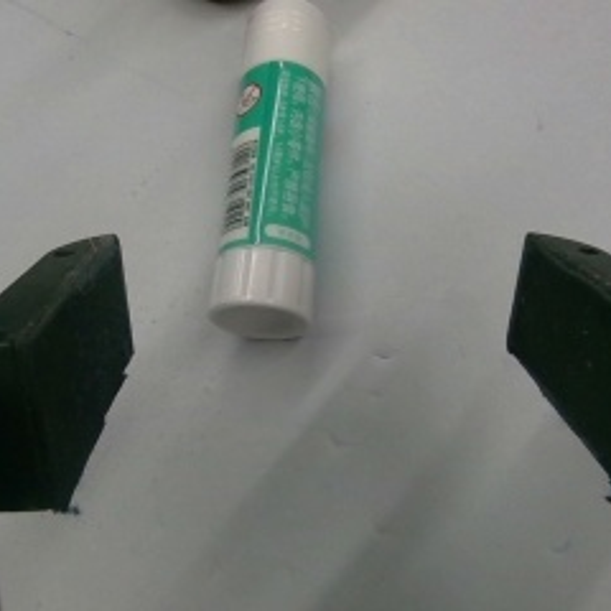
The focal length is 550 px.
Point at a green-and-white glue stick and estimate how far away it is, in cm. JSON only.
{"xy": [273, 176], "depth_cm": 13.6}
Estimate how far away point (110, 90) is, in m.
0.197
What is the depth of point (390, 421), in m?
0.131
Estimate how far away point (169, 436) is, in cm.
14.2
